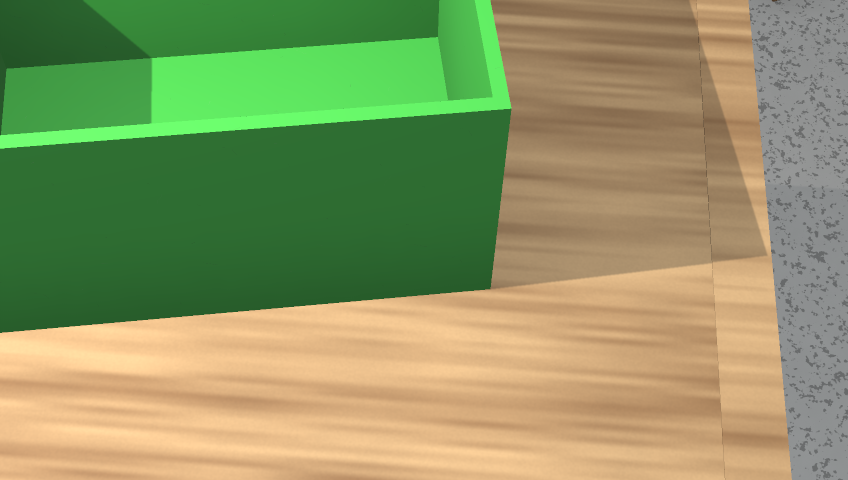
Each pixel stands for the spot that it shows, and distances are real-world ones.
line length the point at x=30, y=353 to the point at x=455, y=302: 106 mm.
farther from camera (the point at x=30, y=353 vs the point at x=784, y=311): The point at x=784, y=311.
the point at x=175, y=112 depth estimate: 358 mm.
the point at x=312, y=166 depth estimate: 279 mm.
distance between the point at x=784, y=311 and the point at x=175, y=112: 1217 mm.
